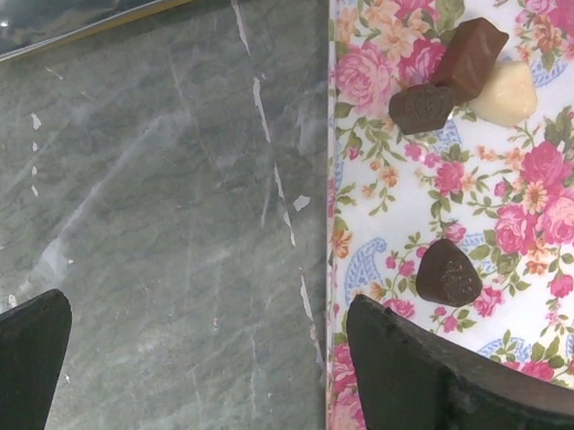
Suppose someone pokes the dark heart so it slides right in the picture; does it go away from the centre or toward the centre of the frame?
away from the centre
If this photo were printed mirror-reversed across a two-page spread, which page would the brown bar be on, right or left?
left
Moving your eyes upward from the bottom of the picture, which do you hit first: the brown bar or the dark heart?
the dark heart
